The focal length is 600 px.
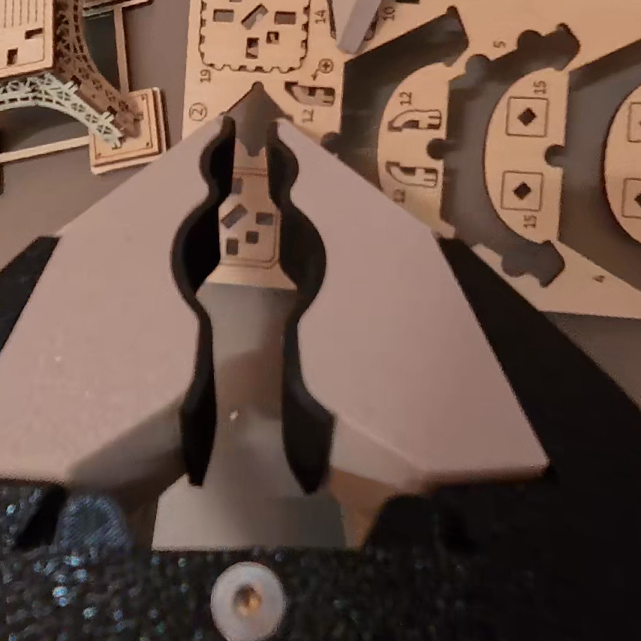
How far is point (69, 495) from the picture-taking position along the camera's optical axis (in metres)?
0.066

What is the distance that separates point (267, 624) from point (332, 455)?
0.021 meters

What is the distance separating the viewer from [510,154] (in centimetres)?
15.5

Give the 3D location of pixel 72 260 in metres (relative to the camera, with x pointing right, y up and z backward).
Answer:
(-0.038, 0.010, -0.088)

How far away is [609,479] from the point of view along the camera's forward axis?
72 mm

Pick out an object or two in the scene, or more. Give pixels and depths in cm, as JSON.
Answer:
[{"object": "wooden parts sheet", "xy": [624, 279], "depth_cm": 16.5}]

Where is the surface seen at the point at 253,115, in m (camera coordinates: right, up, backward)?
(-0.018, 0.054, -0.149)

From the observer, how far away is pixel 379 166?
15.7cm

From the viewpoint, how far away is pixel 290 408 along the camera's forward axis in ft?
0.266

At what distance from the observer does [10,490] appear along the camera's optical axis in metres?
0.064

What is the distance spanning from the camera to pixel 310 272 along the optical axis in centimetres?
10.1

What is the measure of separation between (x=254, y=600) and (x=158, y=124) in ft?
0.502

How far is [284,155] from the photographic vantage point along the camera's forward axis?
0.116 metres
